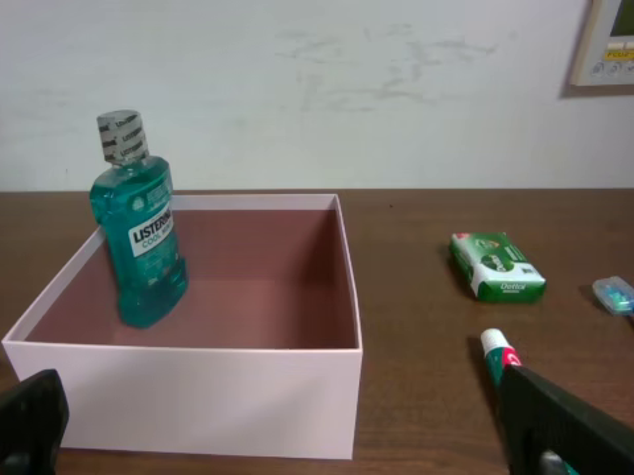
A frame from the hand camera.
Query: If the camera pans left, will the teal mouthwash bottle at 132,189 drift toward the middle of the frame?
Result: yes
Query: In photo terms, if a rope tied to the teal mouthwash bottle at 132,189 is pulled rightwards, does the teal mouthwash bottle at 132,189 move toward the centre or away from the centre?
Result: toward the centre
